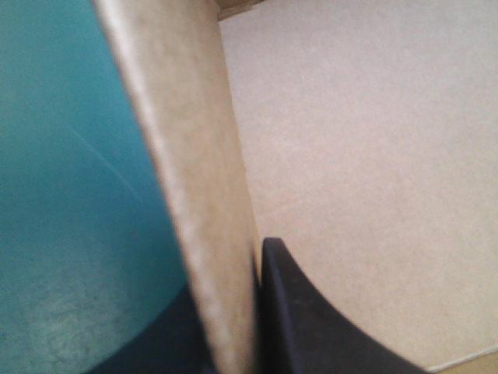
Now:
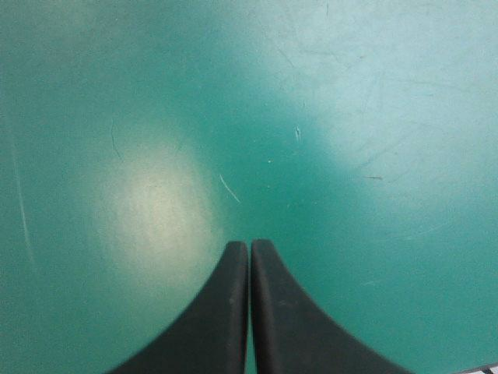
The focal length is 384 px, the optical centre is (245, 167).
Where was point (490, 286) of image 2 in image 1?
out of view
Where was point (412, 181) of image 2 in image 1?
out of view
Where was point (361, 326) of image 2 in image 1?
out of view
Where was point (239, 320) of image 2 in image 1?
on the gripper
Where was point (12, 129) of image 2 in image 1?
out of view
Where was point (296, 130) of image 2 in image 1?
out of view
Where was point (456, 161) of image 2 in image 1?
out of view
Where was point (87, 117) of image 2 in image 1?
out of view
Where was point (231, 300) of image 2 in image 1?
on the gripper
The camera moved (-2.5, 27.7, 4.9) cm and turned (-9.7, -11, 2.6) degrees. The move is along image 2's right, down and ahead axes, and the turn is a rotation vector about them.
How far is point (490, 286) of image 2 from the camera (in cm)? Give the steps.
Same point in image 1: out of view, so can't triangulate
Depth ≈ 21.9 cm
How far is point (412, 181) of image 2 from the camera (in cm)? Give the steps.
Same point in image 1: out of view, so can't triangulate
Depth ≈ 21.8 cm
